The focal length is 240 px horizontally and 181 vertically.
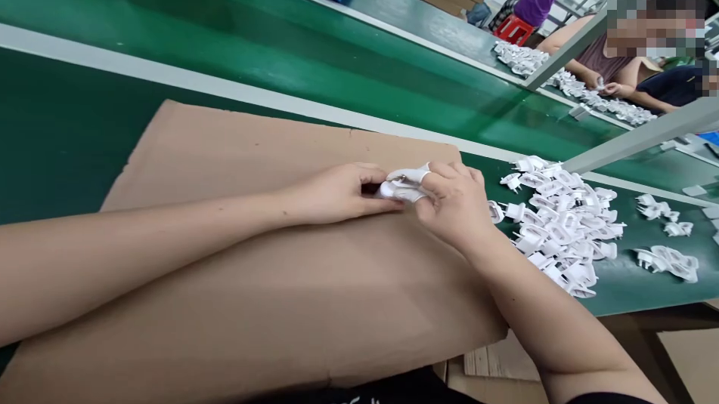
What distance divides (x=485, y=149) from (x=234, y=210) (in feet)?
1.288

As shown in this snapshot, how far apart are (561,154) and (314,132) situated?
0.583m

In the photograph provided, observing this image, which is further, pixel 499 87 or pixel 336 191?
pixel 499 87

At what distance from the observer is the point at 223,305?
0.270 meters

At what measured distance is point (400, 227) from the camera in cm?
30.3

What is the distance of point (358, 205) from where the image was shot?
0.259 metres

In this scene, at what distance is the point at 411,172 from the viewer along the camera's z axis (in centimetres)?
24.0

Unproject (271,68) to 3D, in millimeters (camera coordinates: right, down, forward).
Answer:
(-139, -293, 430)

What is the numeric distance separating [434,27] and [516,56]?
0.968 feet

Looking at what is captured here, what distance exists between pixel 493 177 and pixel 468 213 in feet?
0.738

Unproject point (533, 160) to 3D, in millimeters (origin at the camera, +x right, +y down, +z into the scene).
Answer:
(348, -110, 397)

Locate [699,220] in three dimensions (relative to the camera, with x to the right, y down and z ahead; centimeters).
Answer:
(114.3, 10.3, 50.1)

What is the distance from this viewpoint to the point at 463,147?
385 mm

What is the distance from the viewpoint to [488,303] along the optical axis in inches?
10.61

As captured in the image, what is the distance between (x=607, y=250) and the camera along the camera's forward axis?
1.065ft

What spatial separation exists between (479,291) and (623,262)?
0.360 m

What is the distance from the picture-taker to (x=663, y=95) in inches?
36.93

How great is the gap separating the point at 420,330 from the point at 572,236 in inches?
10.73

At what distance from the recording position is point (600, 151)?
340 millimetres

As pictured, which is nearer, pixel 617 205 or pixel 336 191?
pixel 336 191
